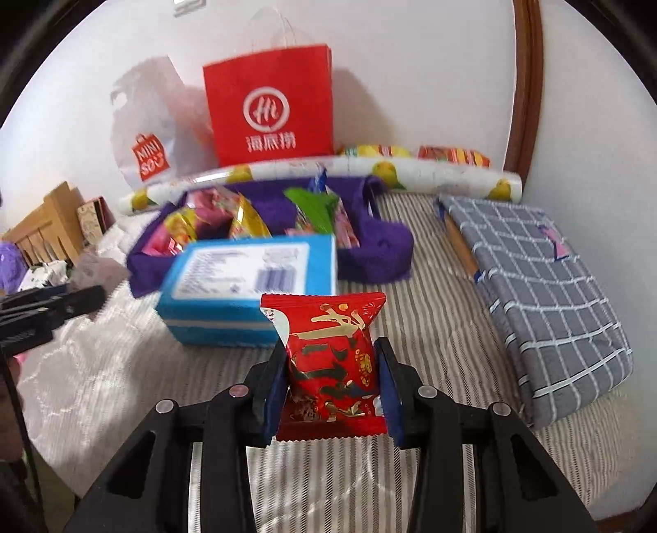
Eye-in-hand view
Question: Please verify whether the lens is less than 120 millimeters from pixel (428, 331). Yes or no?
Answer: No

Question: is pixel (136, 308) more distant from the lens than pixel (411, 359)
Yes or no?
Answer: Yes

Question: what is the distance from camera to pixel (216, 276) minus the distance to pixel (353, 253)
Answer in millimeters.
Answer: -55 millimeters

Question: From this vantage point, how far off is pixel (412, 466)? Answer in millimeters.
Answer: 136 millimeters

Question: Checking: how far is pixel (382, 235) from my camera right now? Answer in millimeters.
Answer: 261 millimeters

